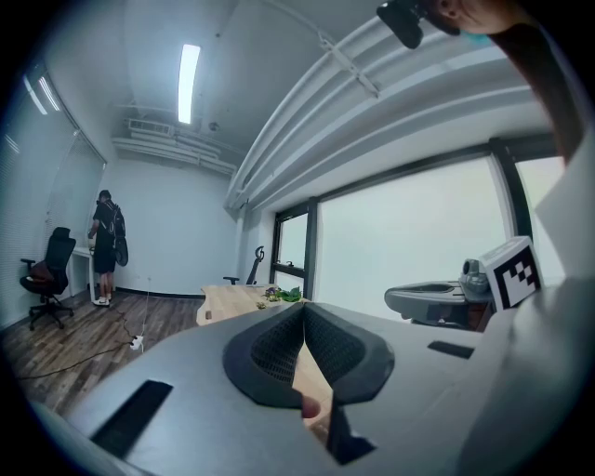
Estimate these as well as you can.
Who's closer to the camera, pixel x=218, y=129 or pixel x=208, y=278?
Pixel x=218, y=129.
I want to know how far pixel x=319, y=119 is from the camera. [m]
Roughly 0.79 m.
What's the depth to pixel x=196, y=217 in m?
2.45 m, roughly.
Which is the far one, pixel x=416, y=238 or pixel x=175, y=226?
Pixel x=175, y=226 is farther.
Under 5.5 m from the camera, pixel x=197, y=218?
yes
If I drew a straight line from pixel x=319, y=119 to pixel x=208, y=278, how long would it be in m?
It's about 3.09 m.
